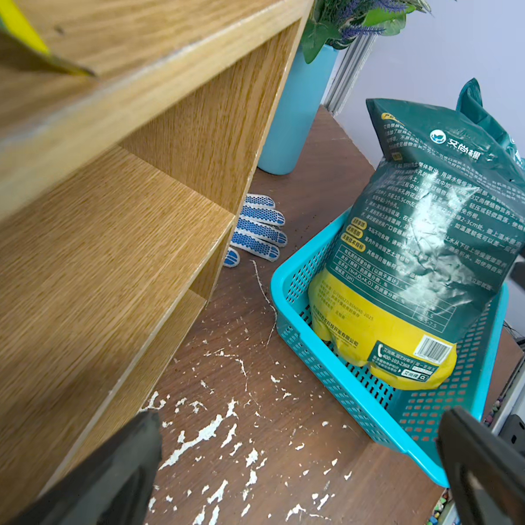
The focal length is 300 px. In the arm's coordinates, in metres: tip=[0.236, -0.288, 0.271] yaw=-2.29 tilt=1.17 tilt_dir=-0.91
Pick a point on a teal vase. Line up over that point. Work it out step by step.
Teal vase: at (307, 79)
Going straight down, the gripper lands at: (189, 476)
Error right in the picture ≈ 0.050 m
Error up in the picture ≈ 0.432 m
Picture right, in the arm's axes = (cos(yaw), sin(yaw)) = (cos(-2.29), sin(-2.29)) = (-0.659, -0.752)
Picture up, in the arm's axes = (-sin(yaw), cos(yaw)) = (0.752, -0.659)
Move = error right × picture right + error up × picture up = 0.050 × (-0.659, -0.752) + 0.432 × (0.752, -0.659) = (0.292, -0.322) m
Target = tip + move = (0.236, -0.288) + (0.292, -0.322) = (0.528, -0.610) m
Length of the move = √(0.292² + (-0.322)²) = 0.435 m
Lined up to begin with (within 0.02 m)? 0.435 ≥ 0.02, so no
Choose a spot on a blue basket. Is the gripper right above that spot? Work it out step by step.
Blue basket: at (401, 431)
Going straight down, the gripper lands at: (189, 476)
Error right in the picture ≈ 0.173 m
Error up in the picture ≈ 0.030 m
Picture right, in the arm's axes = (cos(yaw), sin(yaw)) = (cos(-2.29), sin(-2.29)) = (-0.659, -0.752)
Picture up, in the arm's axes = (-sin(yaw), cos(yaw)) = (0.752, -0.659)
Move = error right × picture right + error up × picture up = 0.173 × (-0.659, -0.752) + 0.030 × (0.752, -0.659) = (-0.091, -0.150) m
Target = tip + move = (0.236, -0.288) + (-0.091, -0.150) = (0.145, -0.438) m
Length of the move = √((-0.091)² + (-0.150)²) = 0.175 m
Lined up (within 0.02 m)? 0.175 ≥ 0.02, so no
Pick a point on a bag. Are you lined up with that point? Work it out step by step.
Bag: at (421, 257)
Going straight down, the gripper lands at: (189, 476)
Error right in the picture ≈ 0.171 m
Error up in the picture ≈ 0.166 m
Picture right, in the arm's axes = (cos(yaw), sin(yaw)) = (cos(-2.29), sin(-2.29)) = (-0.659, -0.752)
Picture up, in the arm's axes = (-sin(yaw), cos(yaw)) = (0.752, -0.659)
Move = error right × picture right + error up × picture up = 0.171 × (-0.659, -0.752) + 0.166 × (0.752, -0.659) = (0.012, -0.238) m
Target = tip + move = (0.236, -0.288) + (0.012, -0.238) = (0.248, -0.526) m
Length of the move = √(0.012² + (-0.238)²) = 0.238 m
Lined up (within 0.02 m)? 0.238 ≥ 0.02, so no
